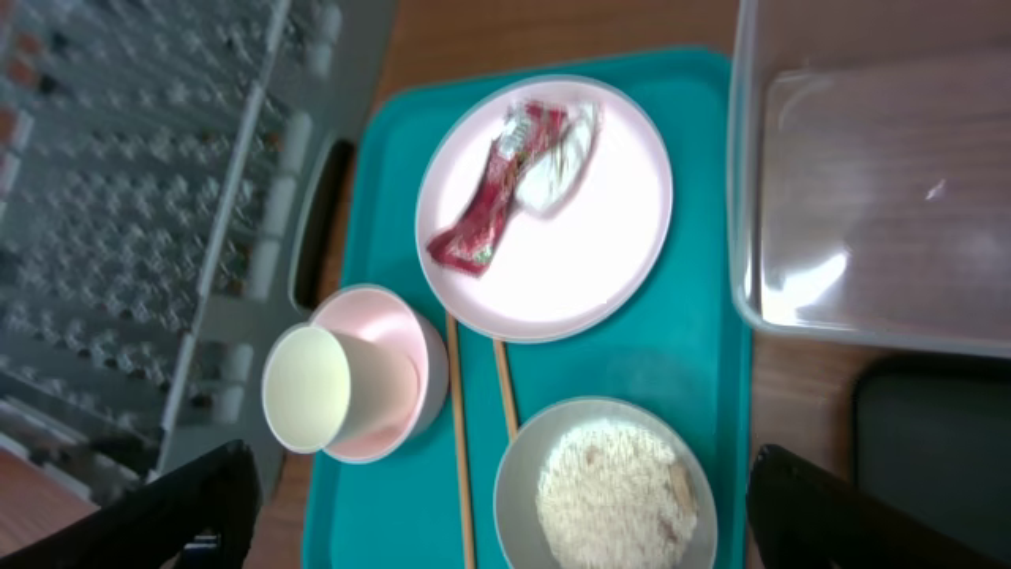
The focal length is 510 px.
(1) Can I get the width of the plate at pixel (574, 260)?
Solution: Around 18.5 cm, I'd say.
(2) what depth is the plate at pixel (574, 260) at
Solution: That's 34.6 cm.
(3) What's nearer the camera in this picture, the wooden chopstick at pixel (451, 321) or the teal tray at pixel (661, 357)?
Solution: The teal tray, it seems.
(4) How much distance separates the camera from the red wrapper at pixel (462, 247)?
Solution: Roughly 37.1 cm from the viewpoint.
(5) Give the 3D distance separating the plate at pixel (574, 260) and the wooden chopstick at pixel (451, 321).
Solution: approx 10.3 cm
